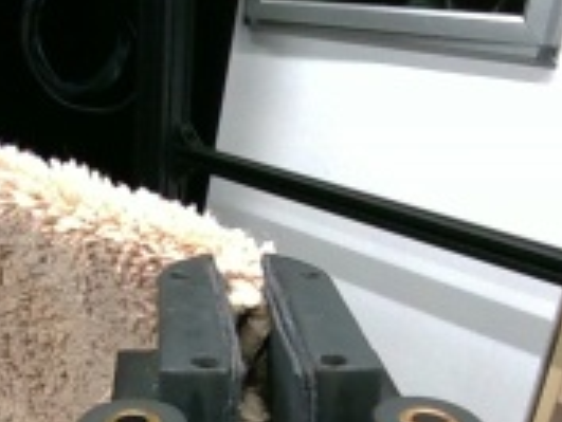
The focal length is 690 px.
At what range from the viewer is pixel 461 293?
135.9 centimetres

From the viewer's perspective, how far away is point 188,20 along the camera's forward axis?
1255mm

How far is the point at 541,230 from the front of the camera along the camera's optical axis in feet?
4.059

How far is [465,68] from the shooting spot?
126.0cm

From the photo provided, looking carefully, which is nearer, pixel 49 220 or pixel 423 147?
pixel 49 220

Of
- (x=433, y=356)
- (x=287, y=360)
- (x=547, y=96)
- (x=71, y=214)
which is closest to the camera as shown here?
(x=287, y=360)

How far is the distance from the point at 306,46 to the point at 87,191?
1317 millimetres

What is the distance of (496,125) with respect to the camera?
1249mm

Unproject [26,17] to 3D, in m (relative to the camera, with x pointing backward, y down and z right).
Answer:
(-1.204, -0.346, -0.453)

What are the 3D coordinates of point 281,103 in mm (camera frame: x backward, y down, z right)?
(-1489, -224, -6)

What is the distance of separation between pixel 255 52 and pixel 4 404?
4.549 feet

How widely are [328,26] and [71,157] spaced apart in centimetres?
57.0

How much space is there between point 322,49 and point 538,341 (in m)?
0.676

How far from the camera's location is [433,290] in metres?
1.392

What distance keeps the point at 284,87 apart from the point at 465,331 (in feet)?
1.990

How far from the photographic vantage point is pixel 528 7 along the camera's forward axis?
117.7 cm

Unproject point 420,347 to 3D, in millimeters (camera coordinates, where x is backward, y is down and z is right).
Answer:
(-1432, 278, 276)

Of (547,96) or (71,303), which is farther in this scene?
(547,96)

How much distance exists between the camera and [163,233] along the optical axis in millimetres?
125

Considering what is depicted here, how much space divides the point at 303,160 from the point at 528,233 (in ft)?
1.513

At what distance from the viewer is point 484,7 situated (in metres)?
1.221

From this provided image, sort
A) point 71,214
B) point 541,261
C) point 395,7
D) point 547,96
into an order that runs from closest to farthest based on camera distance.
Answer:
1. point 71,214
2. point 541,261
3. point 547,96
4. point 395,7

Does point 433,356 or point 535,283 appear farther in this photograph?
point 433,356
